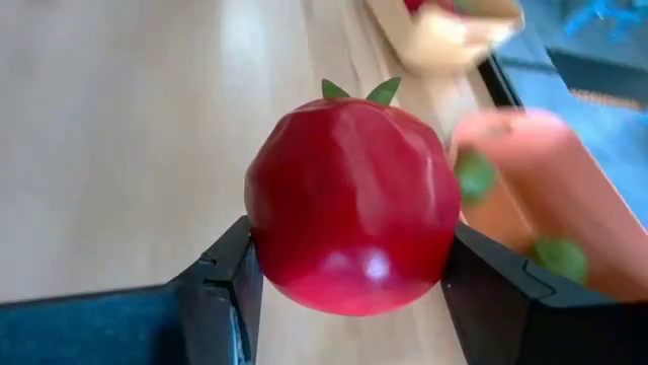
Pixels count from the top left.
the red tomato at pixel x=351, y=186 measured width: 5.7 cm
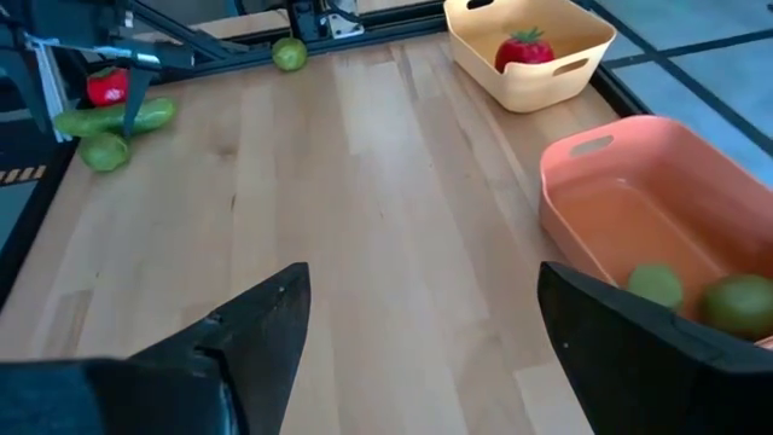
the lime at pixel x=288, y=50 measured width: 5.3 cm
